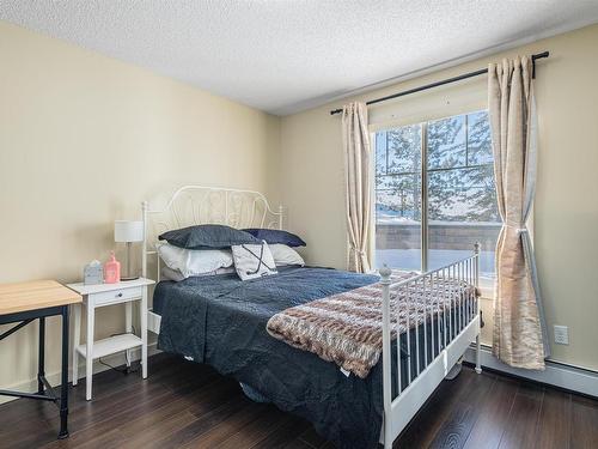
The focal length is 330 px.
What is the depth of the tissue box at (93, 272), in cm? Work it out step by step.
Endpoints: (94, 259), (94, 284)
Actual span ≈ 17.3 cm
Span in the image = 284 − 259 = 25 px
Distance from the camera = focal length × actual span ÷ span in the image = 330 × 17.3 ÷ 25 = 228.4 cm
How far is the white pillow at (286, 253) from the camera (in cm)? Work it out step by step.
Endpoints: (269, 244), (304, 264)
Actual span ≈ 41.0 cm
Span in the image = √((304 − 269)² + (264 − 244)²) = 40 px
Distance from the camera = focal length × actual span ÷ span in the image = 330 × 41.0 ÷ 40 = 338.2 cm
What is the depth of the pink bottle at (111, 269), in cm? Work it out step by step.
Endpoints: (112, 251), (112, 283)
Actual span ≈ 23.2 cm
Span in the image = 283 − 251 = 32 px
Distance from the camera = focal length × actual span ÷ span in the image = 330 × 23.2 ÷ 32 = 239.2 cm
